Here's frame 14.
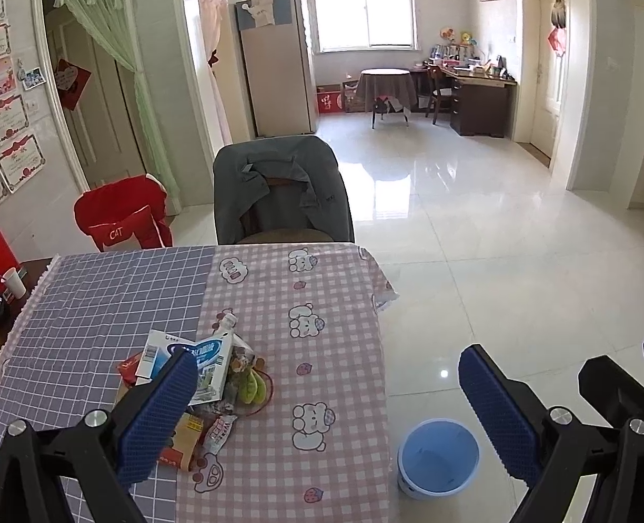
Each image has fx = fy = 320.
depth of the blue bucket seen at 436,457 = 896 mm
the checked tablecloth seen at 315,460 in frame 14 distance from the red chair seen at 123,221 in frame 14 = 1125 mm
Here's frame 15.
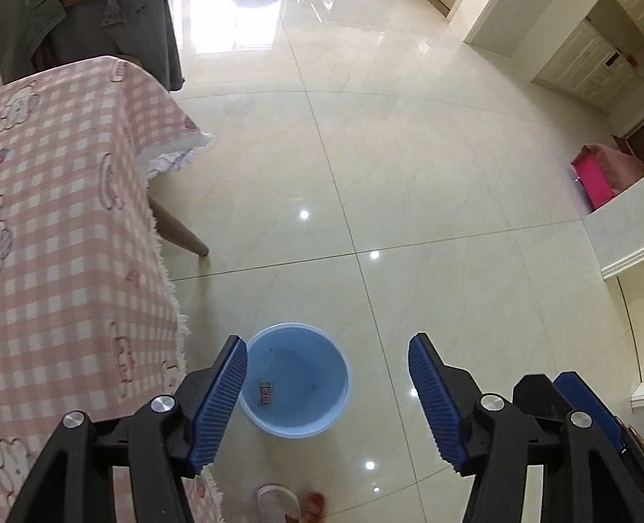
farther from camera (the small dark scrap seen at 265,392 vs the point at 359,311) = The point at 359,311
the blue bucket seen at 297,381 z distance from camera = 831 mm
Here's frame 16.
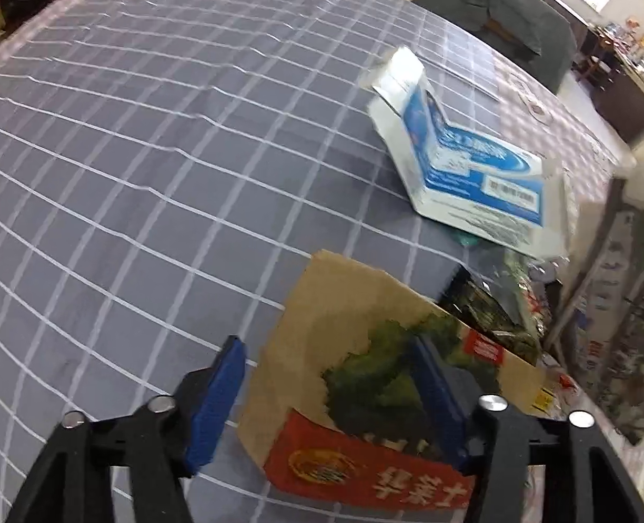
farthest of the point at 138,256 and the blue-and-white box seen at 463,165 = The blue-and-white box seen at 463,165
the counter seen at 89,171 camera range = 172 mm
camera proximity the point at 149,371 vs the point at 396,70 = The point at 149,371
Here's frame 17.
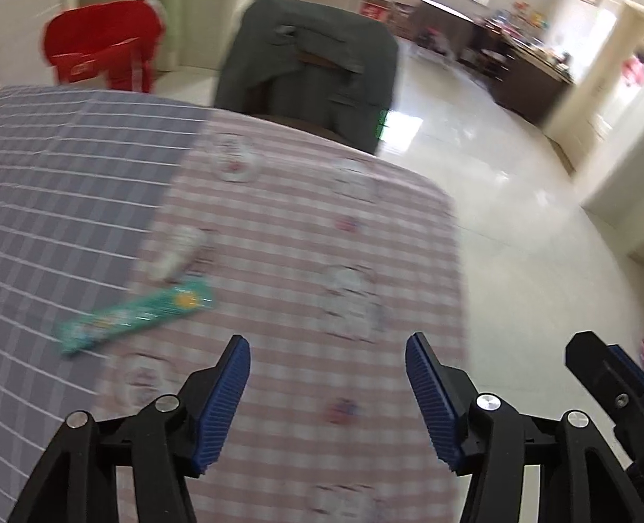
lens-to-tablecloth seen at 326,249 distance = 333 mm
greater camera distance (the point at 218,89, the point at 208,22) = The point at 208,22
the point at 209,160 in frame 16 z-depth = 192 mm
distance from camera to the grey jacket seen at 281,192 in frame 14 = 1304 mm
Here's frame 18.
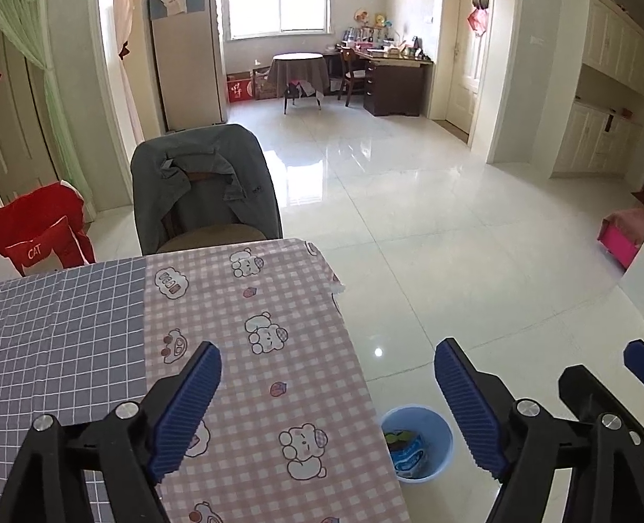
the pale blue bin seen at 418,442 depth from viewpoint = 892 mm
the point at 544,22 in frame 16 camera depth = 571 mm
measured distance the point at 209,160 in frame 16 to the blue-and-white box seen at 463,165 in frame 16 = 185 mm
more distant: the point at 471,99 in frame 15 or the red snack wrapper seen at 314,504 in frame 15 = The point at 471,99 in frame 15
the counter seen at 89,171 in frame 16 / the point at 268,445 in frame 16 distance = 199 mm
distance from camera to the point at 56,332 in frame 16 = 133 mm
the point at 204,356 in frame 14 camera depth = 463 mm
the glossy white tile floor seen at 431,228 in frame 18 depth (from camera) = 1907 mm
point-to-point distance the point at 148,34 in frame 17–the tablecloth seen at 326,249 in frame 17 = 798 mm
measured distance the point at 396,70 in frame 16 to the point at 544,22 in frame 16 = 893 mm
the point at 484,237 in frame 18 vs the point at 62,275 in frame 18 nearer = The point at 62,275 in frame 18
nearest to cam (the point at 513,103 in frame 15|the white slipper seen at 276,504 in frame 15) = The white slipper seen at 276,504 in frame 15
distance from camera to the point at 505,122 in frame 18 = 2453 mm
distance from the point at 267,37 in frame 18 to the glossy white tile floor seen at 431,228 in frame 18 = 3828 mm
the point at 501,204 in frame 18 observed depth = 2152 mm
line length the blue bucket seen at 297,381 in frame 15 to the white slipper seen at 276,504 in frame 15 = 362 mm
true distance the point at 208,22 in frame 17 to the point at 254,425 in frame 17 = 2219 mm
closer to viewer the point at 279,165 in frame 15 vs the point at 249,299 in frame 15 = The point at 249,299 in frame 15
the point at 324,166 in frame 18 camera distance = 2497 mm
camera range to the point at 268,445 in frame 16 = 114 mm
